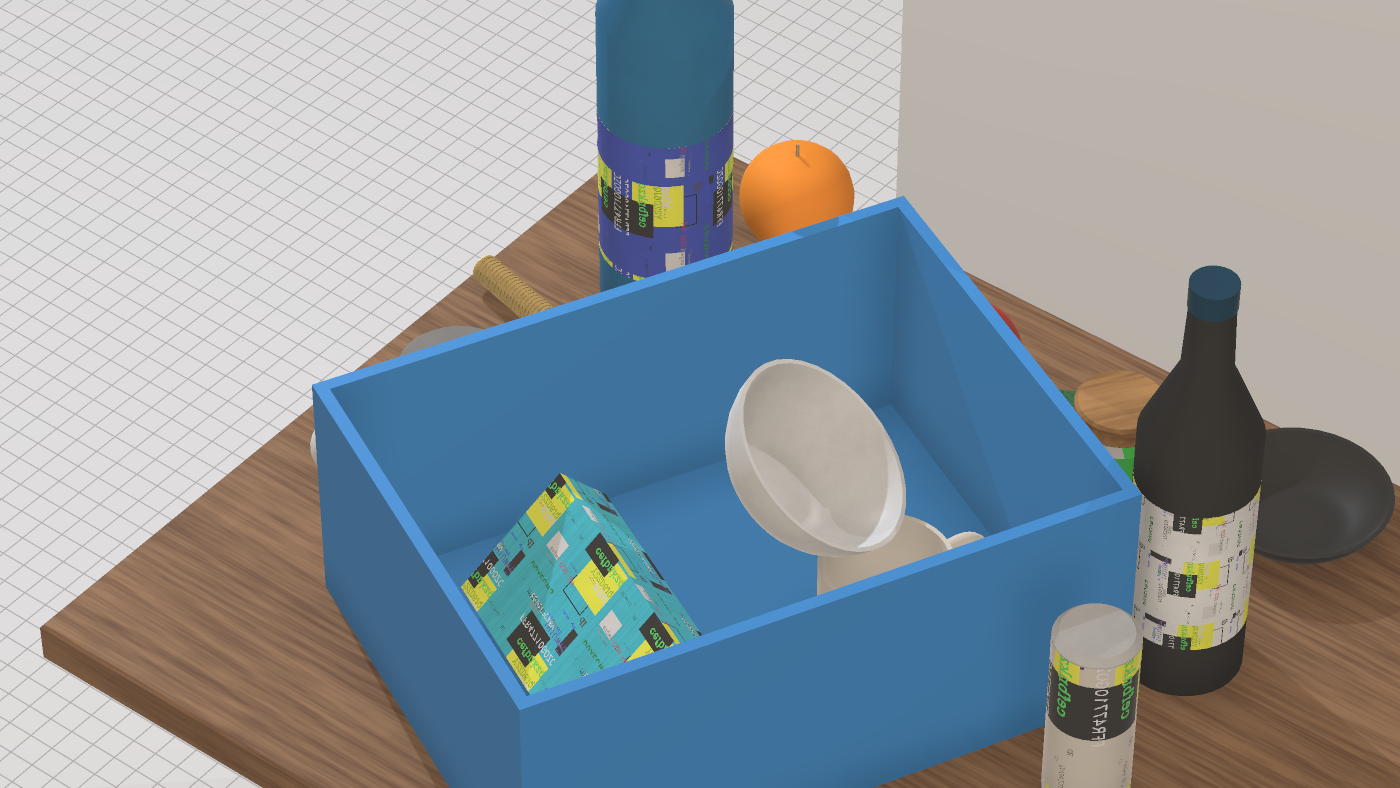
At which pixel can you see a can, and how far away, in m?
(1092,698), 2.924 m

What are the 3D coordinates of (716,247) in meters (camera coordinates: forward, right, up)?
(3.288, 0.011, 0.095)

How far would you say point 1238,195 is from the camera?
11.834 ft

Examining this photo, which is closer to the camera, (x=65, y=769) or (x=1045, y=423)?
(x=1045, y=423)

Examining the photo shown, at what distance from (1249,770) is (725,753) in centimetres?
32.8

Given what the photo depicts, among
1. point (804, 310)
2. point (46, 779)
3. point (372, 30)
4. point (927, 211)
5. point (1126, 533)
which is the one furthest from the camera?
point (372, 30)

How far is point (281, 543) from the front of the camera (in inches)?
124.75

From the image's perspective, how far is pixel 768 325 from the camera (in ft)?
10.37

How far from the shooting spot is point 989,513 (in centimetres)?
316.1

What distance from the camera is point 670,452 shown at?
319.4 cm

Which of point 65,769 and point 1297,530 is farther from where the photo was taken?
point 65,769

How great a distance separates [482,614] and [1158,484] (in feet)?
1.39

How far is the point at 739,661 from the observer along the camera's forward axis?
2.89 meters

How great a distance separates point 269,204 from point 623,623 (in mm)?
1840

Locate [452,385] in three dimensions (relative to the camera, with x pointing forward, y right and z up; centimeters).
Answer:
(306.8, -15.0, 0.5)

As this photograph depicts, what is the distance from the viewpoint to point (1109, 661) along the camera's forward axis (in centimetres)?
290.8

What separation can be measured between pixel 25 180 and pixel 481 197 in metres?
0.43

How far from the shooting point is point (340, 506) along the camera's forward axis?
3.05 meters
